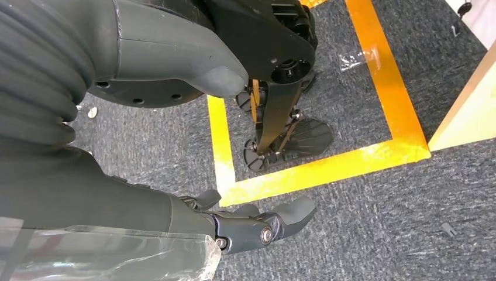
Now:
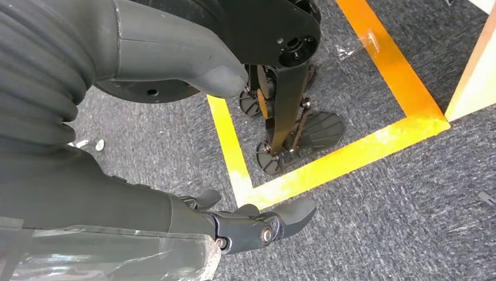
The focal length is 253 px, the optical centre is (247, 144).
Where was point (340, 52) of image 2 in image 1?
[342, 63]
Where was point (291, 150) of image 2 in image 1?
[277, 153]
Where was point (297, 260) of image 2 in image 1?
[265, 257]
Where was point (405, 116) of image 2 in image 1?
[391, 138]
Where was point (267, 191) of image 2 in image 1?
[248, 187]
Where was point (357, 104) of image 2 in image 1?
[349, 118]
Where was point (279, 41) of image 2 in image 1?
[273, 60]
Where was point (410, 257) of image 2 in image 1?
[369, 272]
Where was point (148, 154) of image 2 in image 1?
[139, 131]
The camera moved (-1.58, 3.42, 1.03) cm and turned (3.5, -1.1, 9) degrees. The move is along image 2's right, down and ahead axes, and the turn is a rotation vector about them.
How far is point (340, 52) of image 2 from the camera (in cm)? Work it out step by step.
In image 1: (342, 63)
Lens distortion: small
Without the rotation = (342, 63) rotated by (-3.5, 1.1, -9) degrees = (333, 65)
Shift in y = 65 − 52 = 13 px
Pixels from centre = 65 − 144 = -79 px
Depth = (focal length × move down − pixels from centre × move ahead) ÷ shift = (253 × 3.42 − (-79) × 1.03) ÷ 13 = (865.26 − (-81.37)) ÷ 13 = 946.63 ÷ 13 = 72.8 cm
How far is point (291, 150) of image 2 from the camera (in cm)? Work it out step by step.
In image 1: (277, 153)
Lens distortion: small
Without the rotation = (277, 153) rotated by (-3.5, 1.1, -9) degrees = (284, 163)
Shift in y = 163 − 150 = 13 px
Pixels from centre = 163 − 144 = 19 px
Depth = (focal length × move down − pixels from centre × move ahead) ÷ shift = (253 × 3.42 − 19 × 1.03) ÷ 13 = (865.26 − 19.57) ÷ 13 = 845.69 ÷ 13 = 65.1 cm
